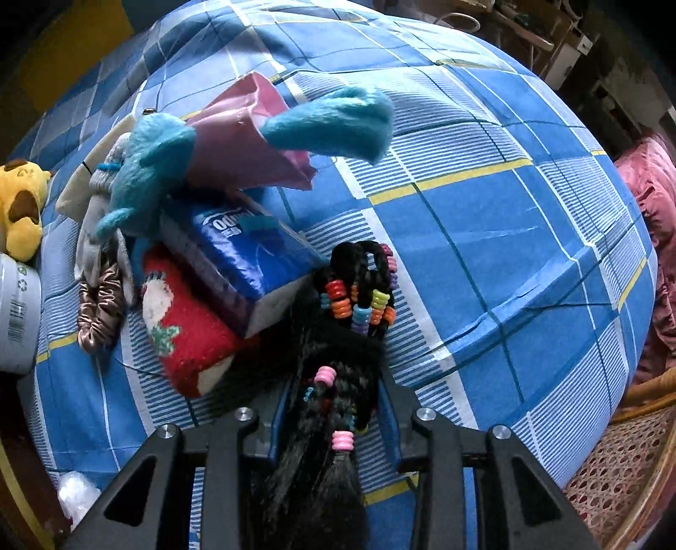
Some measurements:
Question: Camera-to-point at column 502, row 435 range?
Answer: Depth: 2.4 in.

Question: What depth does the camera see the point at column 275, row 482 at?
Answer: Looks like 2.6 in.

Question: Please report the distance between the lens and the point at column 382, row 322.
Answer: Around 4.0 in.

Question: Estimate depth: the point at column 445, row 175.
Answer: I'd estimate 5.9 in.

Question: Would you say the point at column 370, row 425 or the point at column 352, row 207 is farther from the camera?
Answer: The point at column 352, row 207 is deeper.

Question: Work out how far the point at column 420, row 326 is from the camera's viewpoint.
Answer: 5.0 in or so.

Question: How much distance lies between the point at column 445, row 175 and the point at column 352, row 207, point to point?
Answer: 2.8 in or so.

